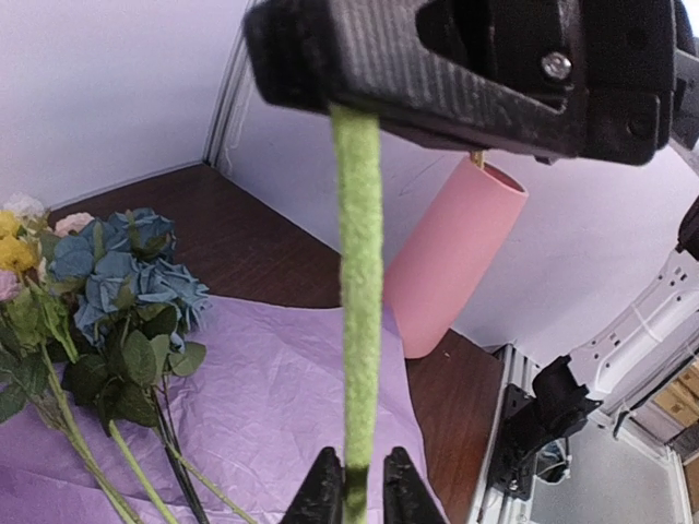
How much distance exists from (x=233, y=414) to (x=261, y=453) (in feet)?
0.162

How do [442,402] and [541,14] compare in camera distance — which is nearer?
[541,14]

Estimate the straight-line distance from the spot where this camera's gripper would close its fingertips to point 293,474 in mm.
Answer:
268

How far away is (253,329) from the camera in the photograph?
427mm

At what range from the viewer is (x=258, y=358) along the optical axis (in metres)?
0.401

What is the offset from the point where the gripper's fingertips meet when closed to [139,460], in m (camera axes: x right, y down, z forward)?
(-0.197, 0.114, 0.166)

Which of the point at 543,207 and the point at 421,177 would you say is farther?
the point at 421,177

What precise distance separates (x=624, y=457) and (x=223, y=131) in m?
1.035

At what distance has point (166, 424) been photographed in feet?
0.896

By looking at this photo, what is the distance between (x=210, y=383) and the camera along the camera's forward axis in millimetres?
352

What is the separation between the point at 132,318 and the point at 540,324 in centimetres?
61.2

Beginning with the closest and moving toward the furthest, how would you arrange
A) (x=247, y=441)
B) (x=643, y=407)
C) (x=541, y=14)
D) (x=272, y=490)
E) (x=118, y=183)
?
(x=541, y=14)
(x=272, y=490)
(x=247, y=441)
(x=118, y=183)
(x=643, y=407)

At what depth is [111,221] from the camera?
1.078ft

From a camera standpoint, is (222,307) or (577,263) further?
(577,263)

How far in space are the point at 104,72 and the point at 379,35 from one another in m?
0.585

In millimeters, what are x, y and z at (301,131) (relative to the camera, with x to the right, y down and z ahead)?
(-107, -265, 649)

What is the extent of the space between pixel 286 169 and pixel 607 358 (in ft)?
2.055

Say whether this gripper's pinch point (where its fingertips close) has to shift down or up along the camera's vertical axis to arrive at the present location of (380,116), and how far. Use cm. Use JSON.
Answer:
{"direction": "up", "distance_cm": 7.5}

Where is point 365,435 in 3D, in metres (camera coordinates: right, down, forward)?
(0.001, 0.037, 0.078)

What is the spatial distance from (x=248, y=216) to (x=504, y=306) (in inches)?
18.63

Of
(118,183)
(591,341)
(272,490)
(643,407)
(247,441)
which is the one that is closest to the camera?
(272,490)

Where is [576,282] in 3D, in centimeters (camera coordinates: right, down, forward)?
(36.0, 1.5, 53.7)

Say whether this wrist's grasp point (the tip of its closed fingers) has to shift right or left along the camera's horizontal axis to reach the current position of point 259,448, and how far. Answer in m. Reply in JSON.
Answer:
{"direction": "left", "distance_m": 0.097}

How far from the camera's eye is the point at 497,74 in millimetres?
76

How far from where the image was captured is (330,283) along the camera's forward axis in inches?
22.39

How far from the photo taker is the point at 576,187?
18.91 inches

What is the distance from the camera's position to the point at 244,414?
0.342 metres
